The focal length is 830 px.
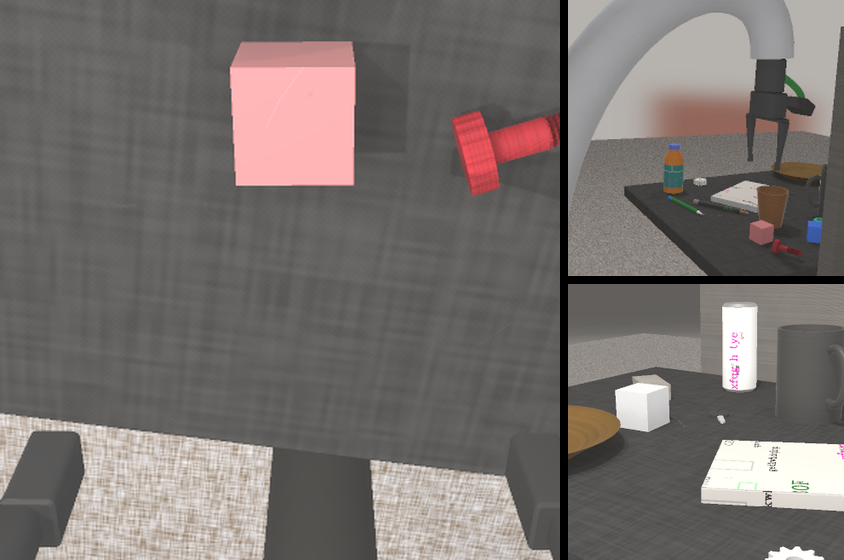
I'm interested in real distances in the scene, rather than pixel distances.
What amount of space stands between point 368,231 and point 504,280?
0.050 metres

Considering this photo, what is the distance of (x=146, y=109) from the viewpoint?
259 mm

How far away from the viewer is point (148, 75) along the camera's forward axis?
9.99 inches

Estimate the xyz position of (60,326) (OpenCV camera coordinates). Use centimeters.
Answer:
(-7.8, 1.6, 29.6)

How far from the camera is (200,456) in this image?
44.20 inches

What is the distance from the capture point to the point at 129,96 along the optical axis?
0.257 metres

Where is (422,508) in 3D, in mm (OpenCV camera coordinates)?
(196, 315, 1146)

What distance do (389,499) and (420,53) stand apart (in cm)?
97.4

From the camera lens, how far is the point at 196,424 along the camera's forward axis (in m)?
0.314

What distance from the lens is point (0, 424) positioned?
3.656ft

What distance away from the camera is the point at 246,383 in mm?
304

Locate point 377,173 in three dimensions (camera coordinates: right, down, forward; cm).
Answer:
(3.1, -3.4, 26.4)

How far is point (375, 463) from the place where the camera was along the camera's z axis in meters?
1.114

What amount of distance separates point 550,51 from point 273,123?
8.8 cm

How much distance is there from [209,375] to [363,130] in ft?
0.347

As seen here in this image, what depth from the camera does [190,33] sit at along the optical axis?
247mm
